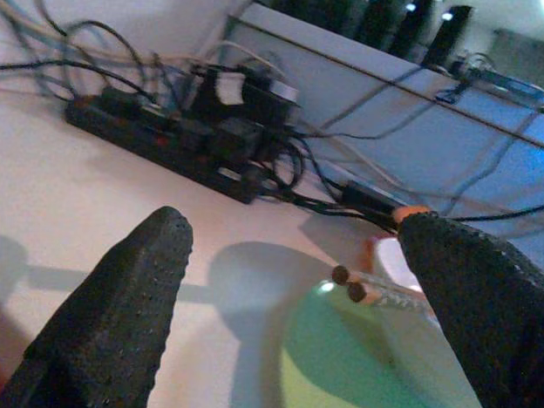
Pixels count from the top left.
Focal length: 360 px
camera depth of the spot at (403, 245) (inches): 4
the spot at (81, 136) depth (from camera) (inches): 16
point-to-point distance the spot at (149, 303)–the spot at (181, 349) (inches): 5
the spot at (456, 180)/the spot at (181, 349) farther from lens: spot at (456, 180)
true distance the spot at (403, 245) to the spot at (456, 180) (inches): 20
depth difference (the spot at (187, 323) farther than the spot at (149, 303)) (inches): 5
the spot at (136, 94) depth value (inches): 18
